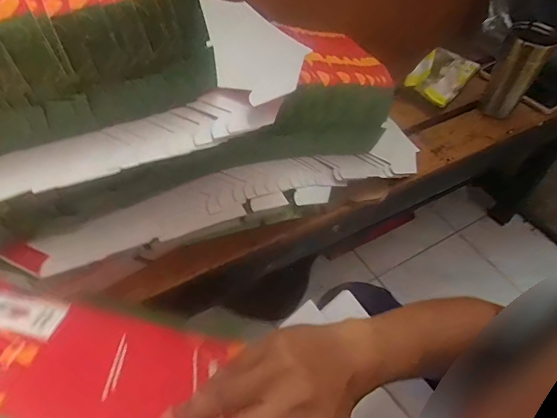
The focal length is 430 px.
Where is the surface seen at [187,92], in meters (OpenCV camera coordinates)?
(-0.091, -0.117, 0.433)

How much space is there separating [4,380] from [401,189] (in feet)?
1.842

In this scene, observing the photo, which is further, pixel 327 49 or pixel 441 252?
pixel 441 252

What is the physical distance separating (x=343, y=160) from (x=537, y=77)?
14.59 inches

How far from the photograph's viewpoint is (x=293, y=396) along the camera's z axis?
0.243 metres

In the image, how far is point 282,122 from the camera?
585 mm

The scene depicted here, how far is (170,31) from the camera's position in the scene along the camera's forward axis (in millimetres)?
374

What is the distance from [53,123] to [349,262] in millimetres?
832

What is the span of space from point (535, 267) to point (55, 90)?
1101 mm

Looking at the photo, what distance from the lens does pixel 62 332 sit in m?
0.332

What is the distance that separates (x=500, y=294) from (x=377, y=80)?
72.8 centimetres

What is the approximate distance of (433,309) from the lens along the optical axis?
0.406 metres

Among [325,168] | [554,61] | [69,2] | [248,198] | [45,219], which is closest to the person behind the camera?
[69,2]

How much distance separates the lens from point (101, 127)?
1.350ft

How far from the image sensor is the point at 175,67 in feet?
1.306

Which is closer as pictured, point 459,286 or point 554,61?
point 554,61

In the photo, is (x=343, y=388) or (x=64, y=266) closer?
(x=343, y=388)

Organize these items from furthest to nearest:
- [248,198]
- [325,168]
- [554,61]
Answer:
1. [554,61]
2. [325,168]
3. [248,198]

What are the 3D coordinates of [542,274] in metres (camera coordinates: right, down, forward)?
(0.641, 0.160, 1.052)

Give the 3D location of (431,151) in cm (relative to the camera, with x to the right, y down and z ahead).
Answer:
(25.7, -9.7, 72.8)

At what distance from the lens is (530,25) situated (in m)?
0.666

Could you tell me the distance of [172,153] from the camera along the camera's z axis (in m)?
0.414

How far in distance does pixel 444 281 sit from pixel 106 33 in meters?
0.976
